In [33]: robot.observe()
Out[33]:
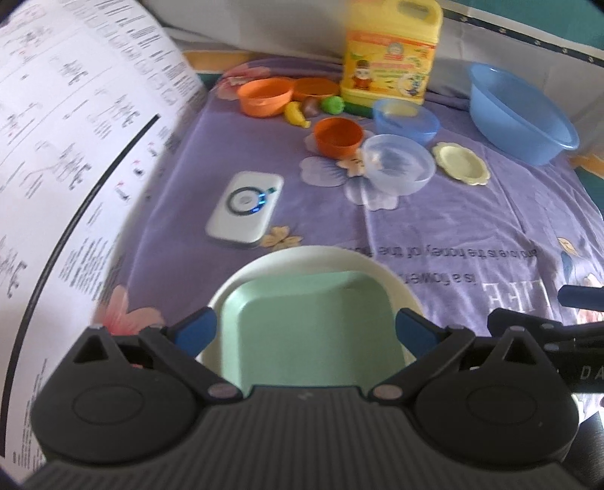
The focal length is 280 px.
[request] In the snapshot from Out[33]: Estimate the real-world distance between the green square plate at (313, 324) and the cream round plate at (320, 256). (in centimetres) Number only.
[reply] 6.2
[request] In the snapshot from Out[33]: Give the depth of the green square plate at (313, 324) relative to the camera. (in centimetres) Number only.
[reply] 22.2
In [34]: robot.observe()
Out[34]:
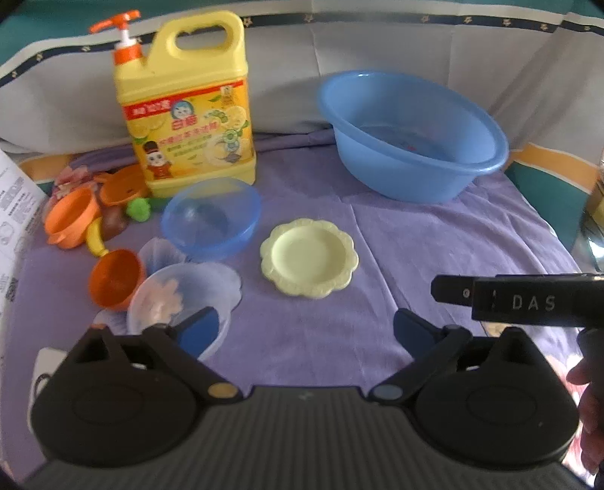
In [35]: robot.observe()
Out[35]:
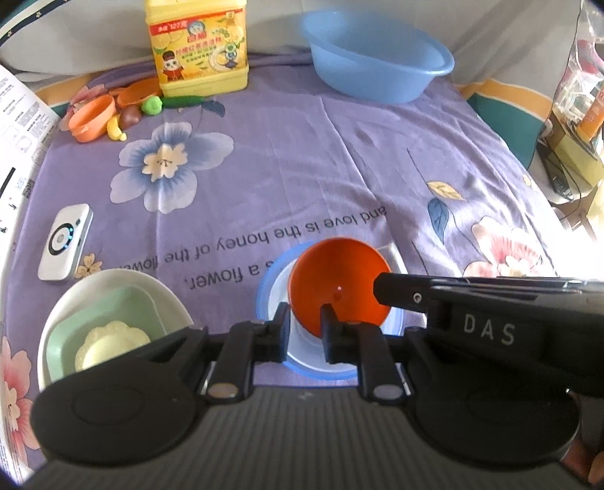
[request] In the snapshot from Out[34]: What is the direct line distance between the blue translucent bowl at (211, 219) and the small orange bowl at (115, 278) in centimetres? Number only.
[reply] 13.4
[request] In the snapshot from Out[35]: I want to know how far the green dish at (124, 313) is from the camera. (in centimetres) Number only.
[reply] 20.3
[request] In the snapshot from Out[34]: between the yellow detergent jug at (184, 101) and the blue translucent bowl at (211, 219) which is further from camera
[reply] blue translucent bowl
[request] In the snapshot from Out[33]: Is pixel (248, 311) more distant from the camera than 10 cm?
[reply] yes
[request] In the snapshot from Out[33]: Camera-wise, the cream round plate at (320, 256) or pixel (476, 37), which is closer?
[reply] cream round plate at (320, 256)
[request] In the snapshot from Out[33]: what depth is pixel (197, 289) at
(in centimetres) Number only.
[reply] 25.0
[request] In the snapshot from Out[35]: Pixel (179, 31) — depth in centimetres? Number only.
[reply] 28.4
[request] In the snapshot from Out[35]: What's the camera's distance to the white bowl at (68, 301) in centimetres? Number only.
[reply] 19.6
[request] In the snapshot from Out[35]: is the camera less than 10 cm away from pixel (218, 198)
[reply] no
